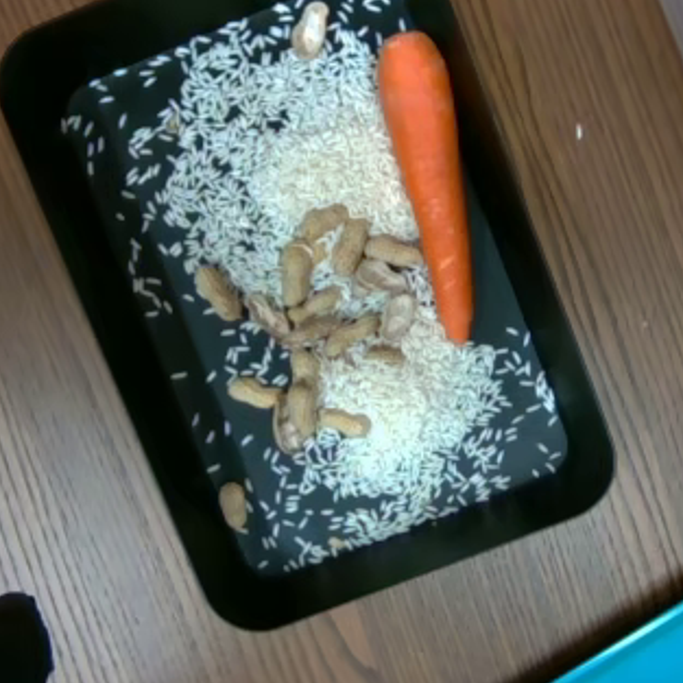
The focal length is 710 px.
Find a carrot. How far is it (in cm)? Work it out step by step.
Location: (415, 86)
Edge pixels: (408, 193), (461, 182)
Size in the image = sqrt((461 - 408)**2 + (193 - 182)**2) = 54 px
Actual size ~ 2.4 cm
Distance from the camera = focal length * actual size / size in the image = 710 * 2.4 / 54 = 31.6 cm
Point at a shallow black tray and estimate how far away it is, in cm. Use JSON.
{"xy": [129, 25], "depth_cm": 31.3}
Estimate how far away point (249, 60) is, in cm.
32.5
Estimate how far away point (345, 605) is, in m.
0.348
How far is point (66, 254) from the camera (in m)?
0.306
